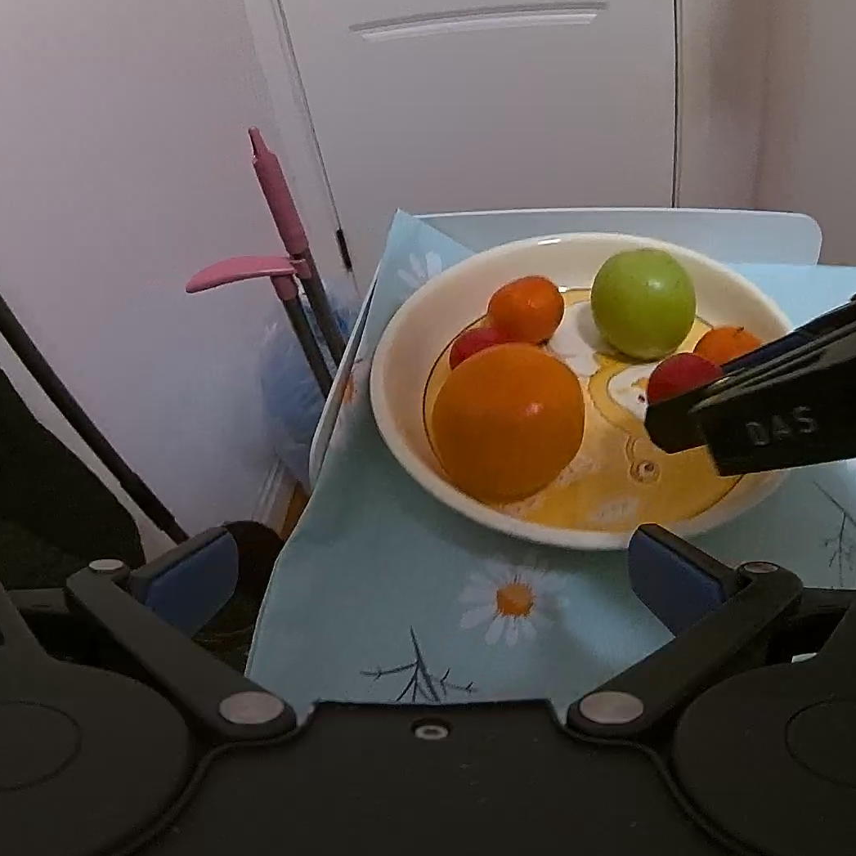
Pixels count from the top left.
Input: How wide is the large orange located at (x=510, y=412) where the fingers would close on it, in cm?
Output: 6 cm
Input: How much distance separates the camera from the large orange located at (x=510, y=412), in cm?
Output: 22 cm
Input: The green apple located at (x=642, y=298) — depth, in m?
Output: 0.27 m
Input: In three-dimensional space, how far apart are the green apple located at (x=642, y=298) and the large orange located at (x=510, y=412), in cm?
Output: 10 cm
